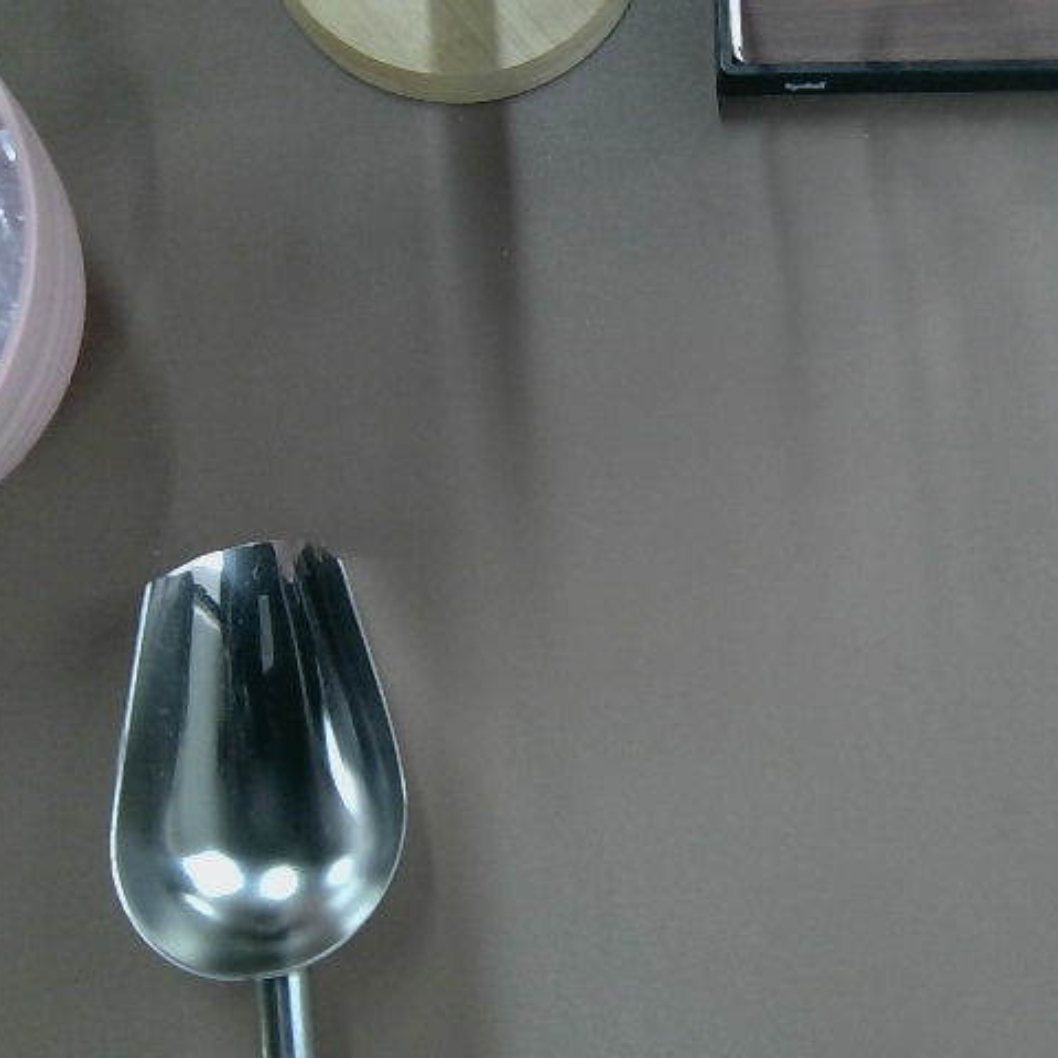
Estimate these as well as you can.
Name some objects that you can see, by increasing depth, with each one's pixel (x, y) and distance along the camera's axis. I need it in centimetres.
- metal ice scoop: [258, 807]; 34.4 cm
- round wooden board: [452, 51]; 38.5 cm

